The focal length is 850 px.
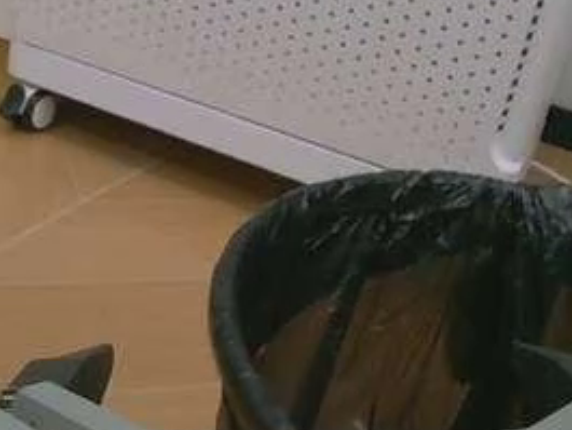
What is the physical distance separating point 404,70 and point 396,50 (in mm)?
19

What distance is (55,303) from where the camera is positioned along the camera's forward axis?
65.7 cm

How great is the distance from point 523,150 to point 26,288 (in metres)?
0.430

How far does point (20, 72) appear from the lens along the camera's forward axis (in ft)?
2.926

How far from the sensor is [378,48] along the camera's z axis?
0.738 metres

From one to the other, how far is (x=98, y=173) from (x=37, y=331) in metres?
0.262

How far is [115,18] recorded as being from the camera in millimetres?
827

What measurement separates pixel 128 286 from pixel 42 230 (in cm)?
10.8

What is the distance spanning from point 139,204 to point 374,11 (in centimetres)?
28.7

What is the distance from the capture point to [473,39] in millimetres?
705

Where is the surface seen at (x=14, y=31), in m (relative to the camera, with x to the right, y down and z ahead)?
(-0.285, -0.192, 0.875)

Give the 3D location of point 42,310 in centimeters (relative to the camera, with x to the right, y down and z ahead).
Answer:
(-18.6, 7.2, 64.9)

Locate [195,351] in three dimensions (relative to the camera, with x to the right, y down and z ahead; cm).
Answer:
(-6.8, 10.1, 64.3)

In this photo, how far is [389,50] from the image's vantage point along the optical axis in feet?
2.413

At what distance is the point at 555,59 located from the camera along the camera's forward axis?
0.705 metres

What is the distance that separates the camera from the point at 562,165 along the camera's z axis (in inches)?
45.03

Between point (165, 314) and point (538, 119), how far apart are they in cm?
35.5

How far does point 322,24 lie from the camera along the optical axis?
749 millimetres
